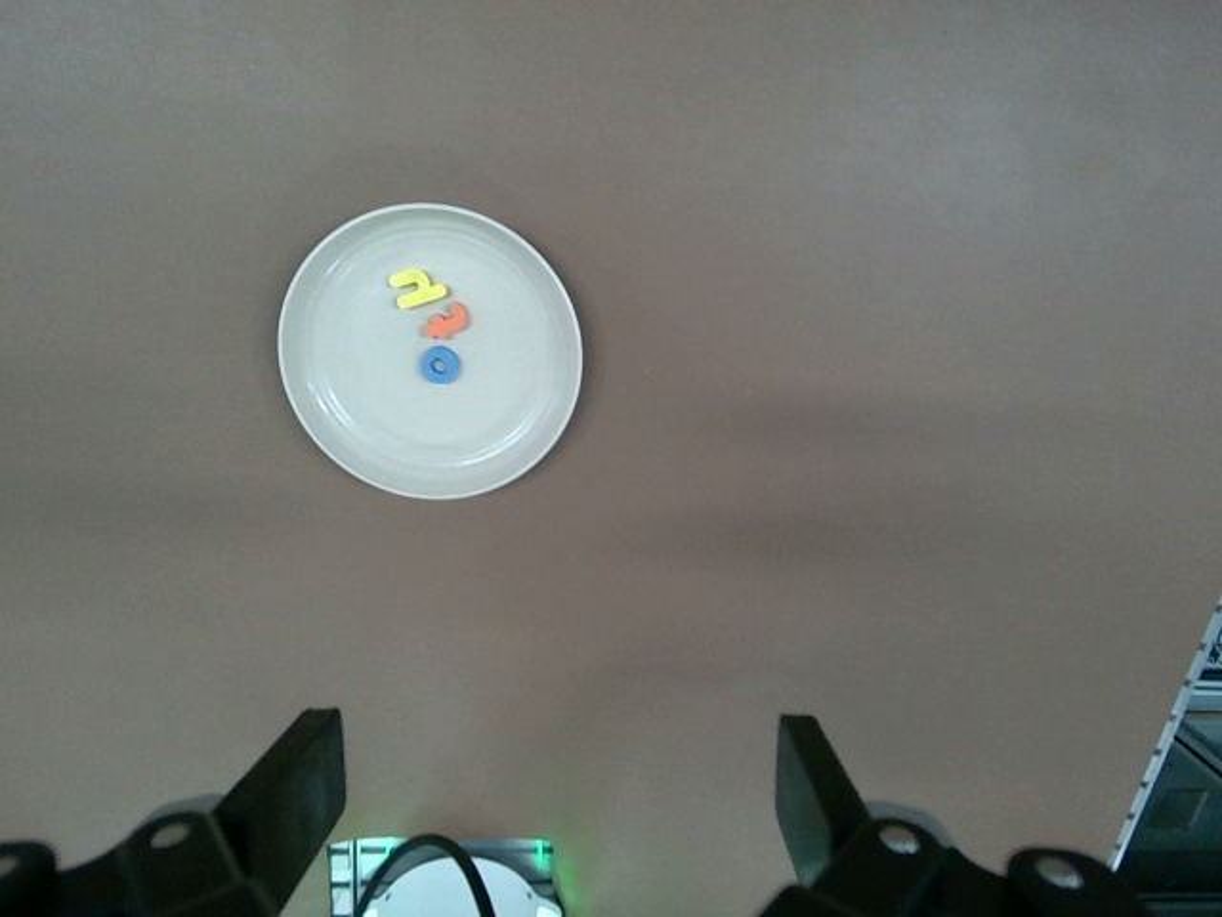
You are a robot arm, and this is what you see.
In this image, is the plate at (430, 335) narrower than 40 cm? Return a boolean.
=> True
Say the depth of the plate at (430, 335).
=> 50.2 cm
